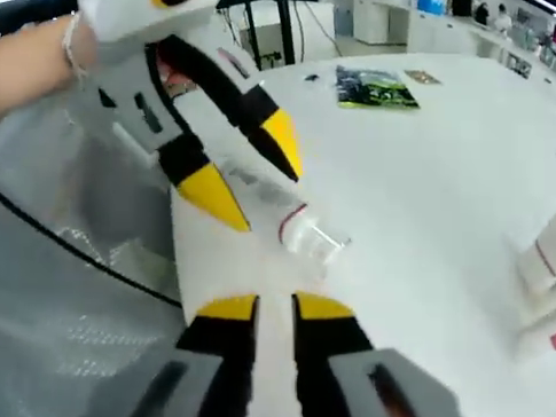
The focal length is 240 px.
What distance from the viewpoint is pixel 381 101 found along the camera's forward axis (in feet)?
0.95

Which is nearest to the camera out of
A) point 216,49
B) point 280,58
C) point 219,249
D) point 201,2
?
point 201,2

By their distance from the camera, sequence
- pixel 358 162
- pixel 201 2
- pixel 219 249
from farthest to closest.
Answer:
pixel 358 162 → pixel 219 249 → pixel 201 2

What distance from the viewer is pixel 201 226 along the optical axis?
19.3cm

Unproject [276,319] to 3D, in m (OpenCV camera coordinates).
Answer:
(0.000, 0.071, 0.142)

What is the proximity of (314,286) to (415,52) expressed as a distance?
305.6 cm

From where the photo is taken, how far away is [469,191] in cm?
18.1

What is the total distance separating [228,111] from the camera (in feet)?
0.47

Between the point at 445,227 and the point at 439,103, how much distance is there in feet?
0.80

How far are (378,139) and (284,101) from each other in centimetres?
14.4

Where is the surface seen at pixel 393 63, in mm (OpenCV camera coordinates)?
(250, -301, 396)

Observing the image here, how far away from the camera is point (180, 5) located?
0.08 m

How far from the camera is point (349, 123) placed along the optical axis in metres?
0.26

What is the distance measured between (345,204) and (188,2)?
7.06 inches

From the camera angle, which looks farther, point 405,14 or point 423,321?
point 405,14

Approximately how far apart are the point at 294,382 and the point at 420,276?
11.0 cm

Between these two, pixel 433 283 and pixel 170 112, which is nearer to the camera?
pixel 170 112

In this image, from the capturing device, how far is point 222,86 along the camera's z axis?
0.434 ft

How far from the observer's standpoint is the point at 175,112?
0.11m

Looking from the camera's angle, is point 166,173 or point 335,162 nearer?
point 166,173

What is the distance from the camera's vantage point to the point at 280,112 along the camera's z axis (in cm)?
14.4

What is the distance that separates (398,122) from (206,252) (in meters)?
0.26

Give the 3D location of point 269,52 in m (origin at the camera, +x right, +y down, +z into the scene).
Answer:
(-0.062, -1.323, 1.722)
